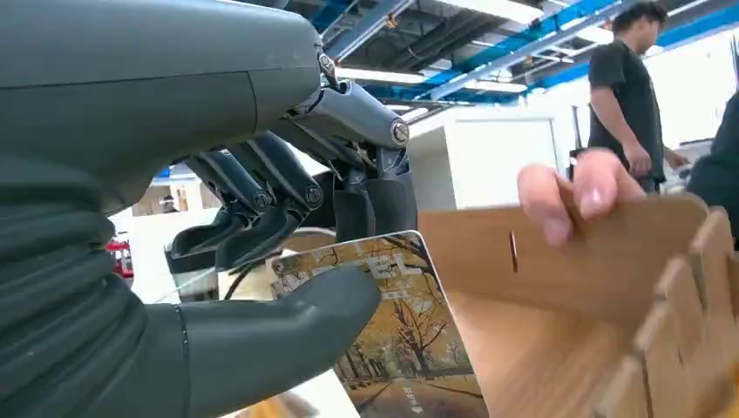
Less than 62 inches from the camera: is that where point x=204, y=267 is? yes
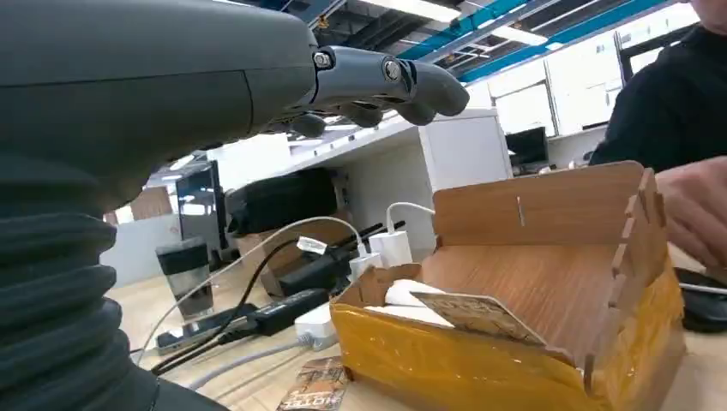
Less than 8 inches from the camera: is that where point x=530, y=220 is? no
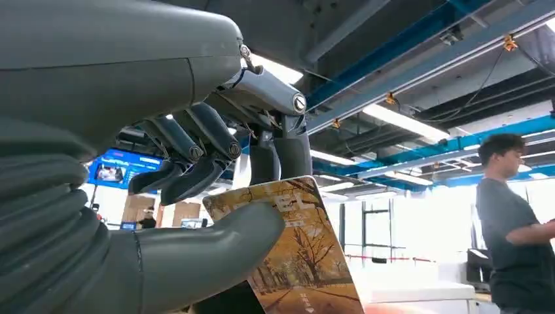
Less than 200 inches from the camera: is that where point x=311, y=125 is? yes
